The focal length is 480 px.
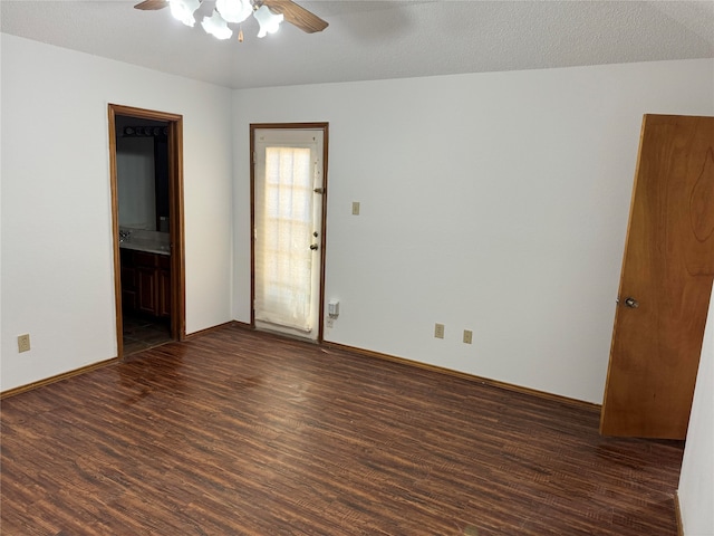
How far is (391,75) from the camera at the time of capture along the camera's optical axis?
12.6 feet

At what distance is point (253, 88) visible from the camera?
4621mm

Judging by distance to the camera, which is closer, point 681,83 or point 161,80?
point 681,83

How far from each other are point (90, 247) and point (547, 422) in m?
3.56

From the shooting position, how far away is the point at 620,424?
3111 millimetres

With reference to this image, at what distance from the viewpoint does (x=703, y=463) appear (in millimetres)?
2029

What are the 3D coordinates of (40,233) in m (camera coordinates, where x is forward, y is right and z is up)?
(3.37, -2.20, 0.24)

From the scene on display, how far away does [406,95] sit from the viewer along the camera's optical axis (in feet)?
12.8

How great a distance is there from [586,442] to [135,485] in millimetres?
2634

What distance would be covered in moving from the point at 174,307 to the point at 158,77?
2017mm

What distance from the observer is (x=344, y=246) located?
4.38 metres

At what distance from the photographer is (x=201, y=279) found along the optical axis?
4703 mm

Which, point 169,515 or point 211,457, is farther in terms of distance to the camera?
point 211,457

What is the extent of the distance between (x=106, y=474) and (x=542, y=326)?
298 centimetres

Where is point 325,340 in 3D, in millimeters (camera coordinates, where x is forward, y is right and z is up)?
(4594, -302, -684)

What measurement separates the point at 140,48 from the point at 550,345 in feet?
12.3

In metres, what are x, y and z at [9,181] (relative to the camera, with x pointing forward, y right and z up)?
(3.16, -2.27, 0.57)

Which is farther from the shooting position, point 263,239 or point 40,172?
point 263,239

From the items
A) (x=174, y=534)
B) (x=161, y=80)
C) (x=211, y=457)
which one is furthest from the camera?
(x=161, y=80)

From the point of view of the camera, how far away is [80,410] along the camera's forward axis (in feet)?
10.4

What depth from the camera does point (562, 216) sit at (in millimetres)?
3449

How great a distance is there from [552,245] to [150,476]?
9.73 ft

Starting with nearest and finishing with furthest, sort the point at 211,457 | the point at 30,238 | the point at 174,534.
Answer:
1. the point at 174,534
2. the point at 211,457
3. the point at 30,238
